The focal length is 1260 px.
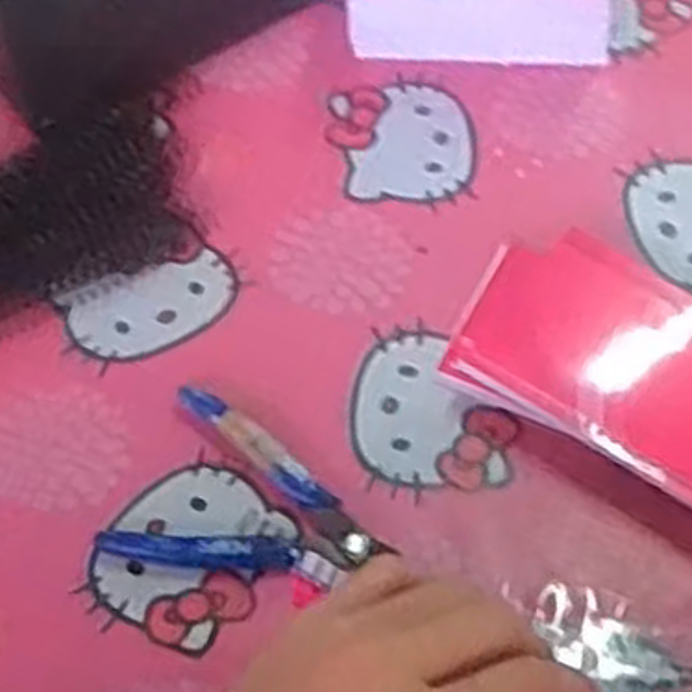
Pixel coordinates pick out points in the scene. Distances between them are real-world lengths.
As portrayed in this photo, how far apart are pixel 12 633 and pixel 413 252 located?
0.850 ft

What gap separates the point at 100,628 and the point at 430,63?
1.140 feet

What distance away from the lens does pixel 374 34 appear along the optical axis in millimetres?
670

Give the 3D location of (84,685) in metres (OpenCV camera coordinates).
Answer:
(-0.107, 0.139, 0.509)

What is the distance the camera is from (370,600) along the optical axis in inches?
15.91

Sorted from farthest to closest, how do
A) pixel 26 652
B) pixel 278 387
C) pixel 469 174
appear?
1. pixel 469 174
2. pixel 278 387
3. pixel 26 652

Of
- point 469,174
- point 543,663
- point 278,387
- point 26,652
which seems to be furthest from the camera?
point 469,174

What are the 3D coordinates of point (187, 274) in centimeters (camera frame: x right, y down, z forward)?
(-7.7, -3.4, 61.5)

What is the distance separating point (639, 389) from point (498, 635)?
0.601 ft

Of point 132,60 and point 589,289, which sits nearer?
point 589,289

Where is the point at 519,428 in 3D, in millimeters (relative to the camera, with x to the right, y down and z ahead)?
(77, 37, 563)

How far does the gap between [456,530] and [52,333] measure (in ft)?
0.702

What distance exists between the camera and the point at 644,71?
67.5 centimetres

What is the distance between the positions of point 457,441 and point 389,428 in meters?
0.031

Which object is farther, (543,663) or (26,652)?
(26,652)

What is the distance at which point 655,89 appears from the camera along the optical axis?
66.8cm

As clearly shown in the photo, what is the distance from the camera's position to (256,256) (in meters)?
0.620

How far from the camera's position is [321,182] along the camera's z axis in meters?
0.644

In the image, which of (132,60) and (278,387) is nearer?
(278,387)

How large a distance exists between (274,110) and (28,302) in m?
0.167

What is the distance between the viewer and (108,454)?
1.849 ft

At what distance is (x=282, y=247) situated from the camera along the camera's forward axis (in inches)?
24.47

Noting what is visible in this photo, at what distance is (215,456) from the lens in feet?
1.828
